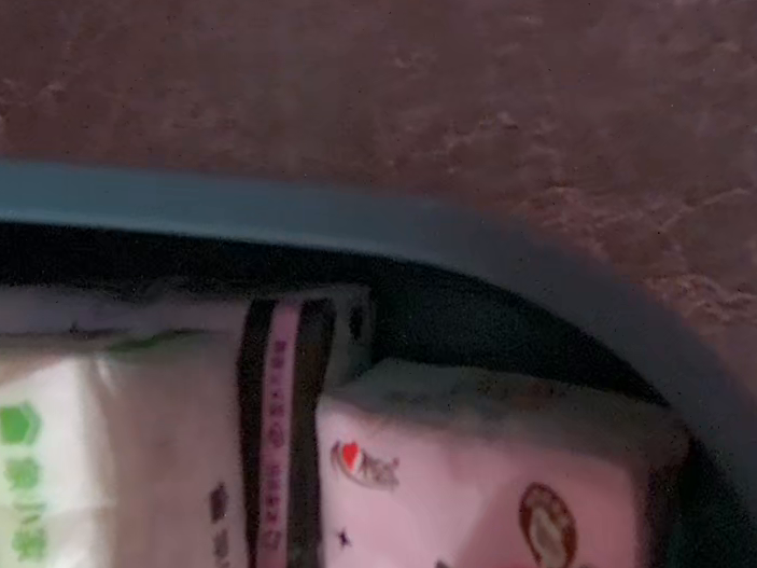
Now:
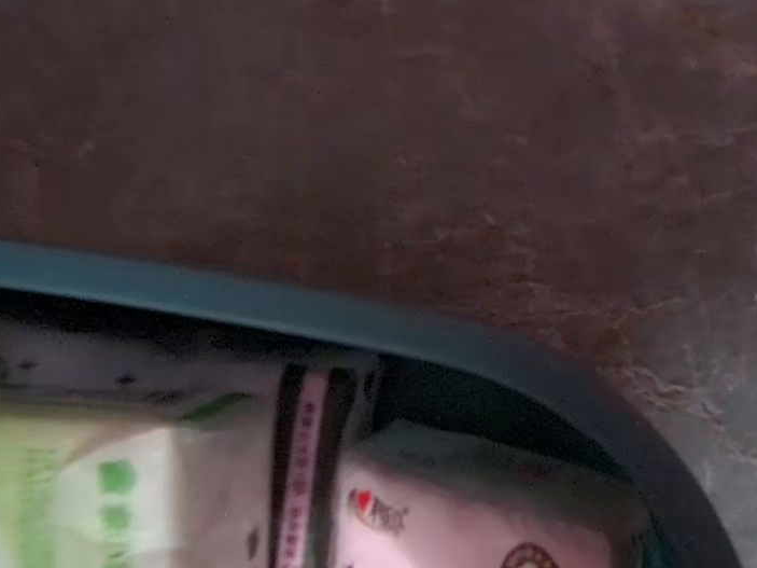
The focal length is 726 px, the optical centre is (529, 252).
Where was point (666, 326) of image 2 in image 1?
[724, 222]
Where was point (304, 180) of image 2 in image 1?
[291, 96]
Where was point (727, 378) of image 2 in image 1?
out of view
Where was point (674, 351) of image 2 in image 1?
[737, 252]
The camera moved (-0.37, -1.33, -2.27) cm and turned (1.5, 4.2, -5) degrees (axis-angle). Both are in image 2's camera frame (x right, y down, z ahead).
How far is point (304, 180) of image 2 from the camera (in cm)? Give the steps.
In image 1: (291, 96)
Lens distortion: small, but non-square pixels can throw off triangulation
Estimated depth ≈ 15.5 cm
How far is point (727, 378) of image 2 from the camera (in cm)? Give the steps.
In image 1: out of view, so can't triangulate
Estimated depth ≈ 15.4 cm
